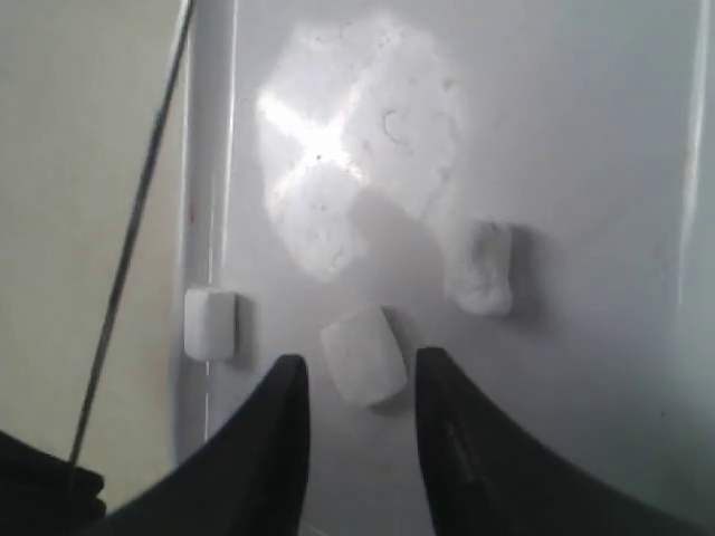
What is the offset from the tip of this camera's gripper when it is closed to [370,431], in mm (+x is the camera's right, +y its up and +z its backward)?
(3, -26, -57)

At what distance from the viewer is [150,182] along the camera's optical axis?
0.806ft

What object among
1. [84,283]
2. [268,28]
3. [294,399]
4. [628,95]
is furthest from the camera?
[84,283]

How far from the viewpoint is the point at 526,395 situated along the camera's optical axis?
0.485 ft

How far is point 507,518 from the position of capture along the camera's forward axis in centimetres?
6.0

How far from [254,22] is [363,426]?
5.86 inches

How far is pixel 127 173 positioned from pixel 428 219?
0.158 meters

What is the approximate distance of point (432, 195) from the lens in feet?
0.534

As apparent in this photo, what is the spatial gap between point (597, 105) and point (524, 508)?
0.105 m

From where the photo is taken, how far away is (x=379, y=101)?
0.568 feet

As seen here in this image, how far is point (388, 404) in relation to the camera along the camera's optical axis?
0.173m

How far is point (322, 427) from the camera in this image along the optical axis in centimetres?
18.9

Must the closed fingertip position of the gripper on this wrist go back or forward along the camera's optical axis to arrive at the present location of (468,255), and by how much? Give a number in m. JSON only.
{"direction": "forward", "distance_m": 0.023}

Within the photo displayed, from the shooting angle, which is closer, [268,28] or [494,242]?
[494,242]

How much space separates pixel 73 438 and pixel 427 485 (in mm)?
246

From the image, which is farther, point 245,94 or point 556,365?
point 245,94

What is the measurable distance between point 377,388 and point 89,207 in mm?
182

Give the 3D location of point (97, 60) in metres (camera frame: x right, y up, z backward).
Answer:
(-0.125, 0.089, -0.268)

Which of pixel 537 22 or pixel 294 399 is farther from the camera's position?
pixel 537 22

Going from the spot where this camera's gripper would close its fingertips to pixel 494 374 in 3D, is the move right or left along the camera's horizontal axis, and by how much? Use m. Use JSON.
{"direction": "right", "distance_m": 0.037}

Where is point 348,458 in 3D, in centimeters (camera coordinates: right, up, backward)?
(-0.3, -7.1, -18.3)

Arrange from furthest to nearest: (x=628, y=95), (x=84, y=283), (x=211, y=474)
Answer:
(x=84, y=283)
(x=628, y=95)
(x=211, y=474)

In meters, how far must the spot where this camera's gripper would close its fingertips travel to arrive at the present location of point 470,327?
0.049

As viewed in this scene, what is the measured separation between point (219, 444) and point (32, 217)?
0.281 metres

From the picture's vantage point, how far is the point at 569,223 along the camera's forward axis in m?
0.141

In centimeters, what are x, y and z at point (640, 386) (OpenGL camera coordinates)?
(6.8, -3.4, -13.2)

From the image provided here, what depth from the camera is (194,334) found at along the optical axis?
0.686ft
